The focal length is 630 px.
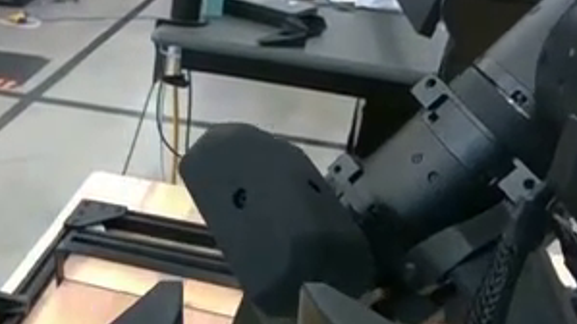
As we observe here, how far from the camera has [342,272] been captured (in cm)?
18.3

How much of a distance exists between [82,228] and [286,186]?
575mm

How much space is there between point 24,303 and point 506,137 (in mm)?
495

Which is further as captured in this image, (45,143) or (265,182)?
(45,143)

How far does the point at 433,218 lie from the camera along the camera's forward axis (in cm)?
21.8

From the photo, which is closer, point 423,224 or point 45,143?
point 423,224

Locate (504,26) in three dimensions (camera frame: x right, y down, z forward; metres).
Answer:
(0.144, -0.092, 0.460)

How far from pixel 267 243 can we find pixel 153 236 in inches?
23.08

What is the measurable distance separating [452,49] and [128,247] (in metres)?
0.399

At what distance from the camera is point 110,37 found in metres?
3.776

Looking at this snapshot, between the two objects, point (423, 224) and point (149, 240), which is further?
point (149, 240)

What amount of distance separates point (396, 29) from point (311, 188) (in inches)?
38.52

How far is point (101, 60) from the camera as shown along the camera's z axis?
3428 millimetres

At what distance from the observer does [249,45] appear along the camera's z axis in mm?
955

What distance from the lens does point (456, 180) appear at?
8.46 inches

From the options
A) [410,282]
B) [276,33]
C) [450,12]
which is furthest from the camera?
[276,33]

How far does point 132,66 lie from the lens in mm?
3399

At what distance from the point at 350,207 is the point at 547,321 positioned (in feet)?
0.234

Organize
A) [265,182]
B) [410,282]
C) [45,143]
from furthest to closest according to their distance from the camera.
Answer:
[45,143], [410,282], [265,182]

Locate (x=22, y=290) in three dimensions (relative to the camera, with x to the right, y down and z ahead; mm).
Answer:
(-268, 129, 592)

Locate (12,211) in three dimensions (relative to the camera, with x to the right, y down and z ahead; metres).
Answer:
(-0.979, 0.172, 2.093)

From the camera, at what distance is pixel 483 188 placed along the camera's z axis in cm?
21.4

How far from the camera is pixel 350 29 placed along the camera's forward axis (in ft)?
3.585
